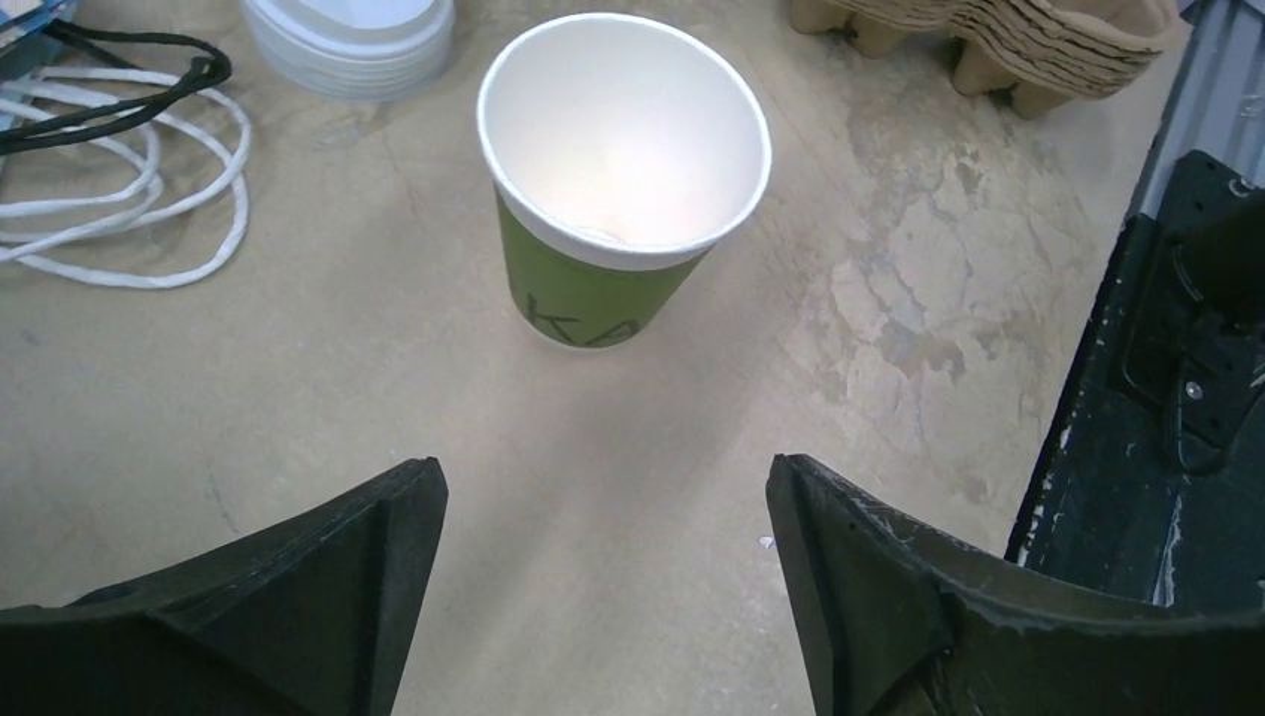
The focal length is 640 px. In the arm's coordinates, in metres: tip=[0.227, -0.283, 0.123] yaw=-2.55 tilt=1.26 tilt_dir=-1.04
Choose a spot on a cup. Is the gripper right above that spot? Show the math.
Cup: at (597, 285)
Going straight down, the gripper lands at: (567, 544)
Offset right in the image ≈ 0.000 m
Offset up in the image ≈ 0.068 m
Image right, in the arm's axes = (cos(yaw), sin(yaw)) = (cos(-2.55), sin(-2.55)) = (-0.830, -0.558)
Image up, in the arm's axes = (-sin(yaw), cos(yaw)) = (0.558, -0.830)
Move = offset right × image right + offset up × image up = 0.000 × (-0.830, -0.558) + 0.068 × (0.558, -0.830) = (0.038, -0.056) m
New position = tip + move = (0.227, -0.283) + (0.038, -0.056) = (0.265, -0.339) m
Distance to move = √(0.038² + (-0.056)²) = 0.068 m
Lined up (within 0.02 m)? 0.068 ≥ 0.02, so no
